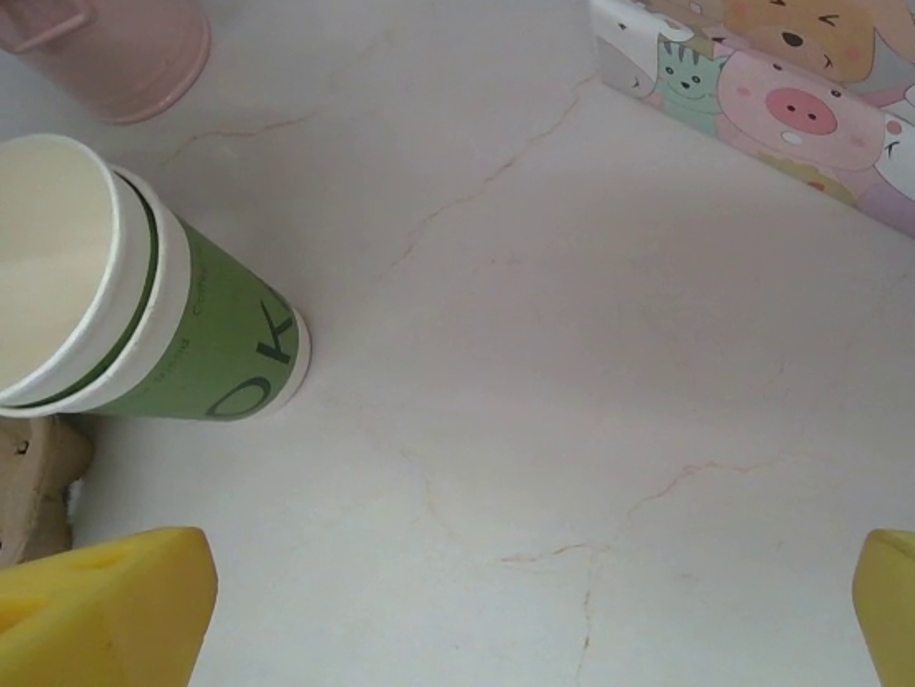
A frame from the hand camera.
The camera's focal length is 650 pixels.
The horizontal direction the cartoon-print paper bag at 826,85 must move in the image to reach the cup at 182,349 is left.
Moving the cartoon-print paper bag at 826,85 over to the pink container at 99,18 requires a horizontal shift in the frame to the left.
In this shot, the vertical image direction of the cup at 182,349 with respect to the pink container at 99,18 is down.
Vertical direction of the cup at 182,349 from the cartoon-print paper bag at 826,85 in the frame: down
